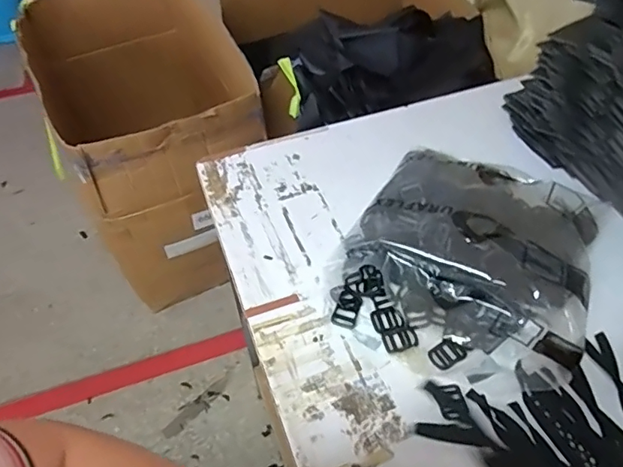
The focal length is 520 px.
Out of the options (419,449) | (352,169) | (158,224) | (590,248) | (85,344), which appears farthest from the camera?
(85,344)

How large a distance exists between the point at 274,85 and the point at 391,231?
667mm

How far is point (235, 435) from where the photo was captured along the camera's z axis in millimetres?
1216

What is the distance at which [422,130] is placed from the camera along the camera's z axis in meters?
0.759

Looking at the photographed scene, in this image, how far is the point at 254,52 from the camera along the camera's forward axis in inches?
60.20

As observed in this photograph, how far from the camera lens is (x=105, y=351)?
135.6 cm

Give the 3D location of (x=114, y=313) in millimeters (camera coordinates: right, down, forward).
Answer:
(-534, 217, 1401)

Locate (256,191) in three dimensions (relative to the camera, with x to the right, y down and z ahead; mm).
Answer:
(-74, -57, 691)

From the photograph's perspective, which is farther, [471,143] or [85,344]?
[85,344]

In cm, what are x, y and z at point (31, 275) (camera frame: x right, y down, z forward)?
(-79.8, 12.1, 147.0)

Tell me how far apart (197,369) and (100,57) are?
0.952m

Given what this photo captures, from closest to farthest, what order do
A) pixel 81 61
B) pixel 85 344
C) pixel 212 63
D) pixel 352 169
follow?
1. pixel 352 169
2. pixel 85 344
3. pixel 81 61
4. pixel 212 63

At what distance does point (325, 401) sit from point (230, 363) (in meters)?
0.844

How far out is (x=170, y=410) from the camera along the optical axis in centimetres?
123.6

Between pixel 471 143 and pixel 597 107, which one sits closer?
pixel 597 107

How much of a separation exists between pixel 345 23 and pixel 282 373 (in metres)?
0.794

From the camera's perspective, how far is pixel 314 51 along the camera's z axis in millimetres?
1139

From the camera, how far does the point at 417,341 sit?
0.538 meters

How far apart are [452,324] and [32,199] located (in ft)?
5.048

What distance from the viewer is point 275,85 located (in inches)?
45.23

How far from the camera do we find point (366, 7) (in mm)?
1514

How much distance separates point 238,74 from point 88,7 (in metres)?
0.500

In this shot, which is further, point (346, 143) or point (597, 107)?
point (346, 143)
